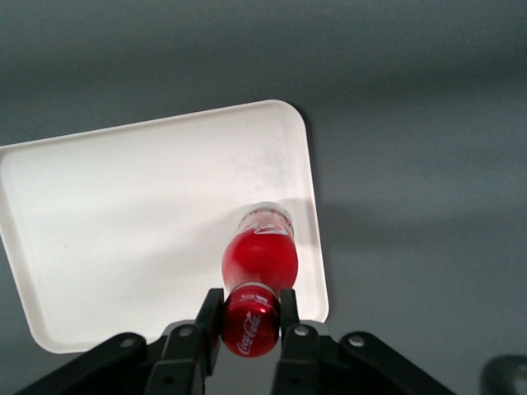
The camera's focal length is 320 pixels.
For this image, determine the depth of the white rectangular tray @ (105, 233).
376 millimetres.
